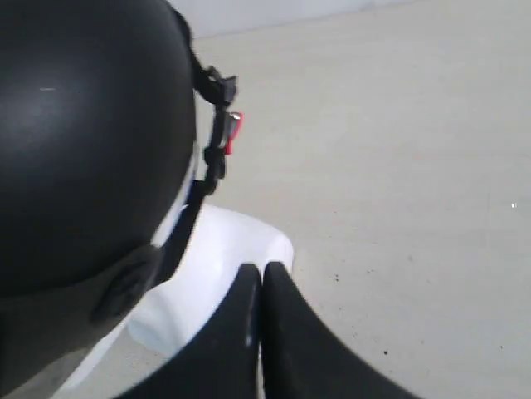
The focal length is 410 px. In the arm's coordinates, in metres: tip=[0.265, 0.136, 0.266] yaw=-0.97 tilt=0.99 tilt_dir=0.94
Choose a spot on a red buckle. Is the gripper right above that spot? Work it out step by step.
Red buckle: pixel (233, 132)
Going straight down, the gripper lands at: (412, 385)
Gap right in the image ≈ -0.058 m
Gap up in the image ≈ 0.132 m
Image right, in the arm's axes = (cos(yaw), sin(yaw)) = (cos(-0.97), sin(-0.97)) = (0.565, -0.825)
Image up, in the arm's axes = (-sin(yaw), cos(yaw)) = (0.825, 0.565)
Move = gap right × image right + gap up × image up = -0.058 × (0.565, -0.825) + 0.132 × (0.825, 0.565) = (0.076, 0.122) m
Goal = tip + move = (0.265, 0.136) + (0.076, 0.122) = (0.341, 0.258) m
Length of the move = √(0.076² + 0.122²) = 0.144 m
Lined up (within 0.02 m)? 0.144 ≥ 0.02, so no
